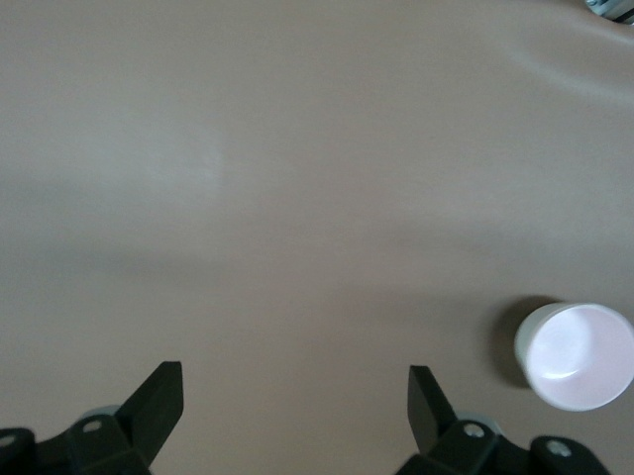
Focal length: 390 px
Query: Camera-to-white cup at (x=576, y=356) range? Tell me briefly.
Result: About 450 millimeters.
